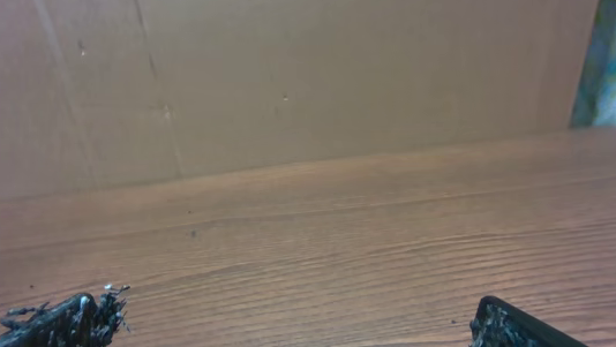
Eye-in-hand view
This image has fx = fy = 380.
Prompt: If you stretched a string from the brown cardboard wall located at (273, 63) straight to the spot at pixel (193, 229), how long would it be?
a: 27.3 cm
b: 52.4 cm
Response: a: 27.3 cm

Prompt: What's the as-the-crow-flies distance from the spot at pixel (225, 125) to the spot at pixel (287, 223)?
a: 10.4 cm
b: 22.1 cm
Response: b: 22.1 cm

Prompt: If you measured from the camera, would the brown cardboard wall located at (273, 63) or the spot at pixel (193, 229) be closer?
a: the spot at pixel (193, 229)
b: the brown cardboard wall located at (273, 63)
Response: a: the spot at pixel (193, 229)

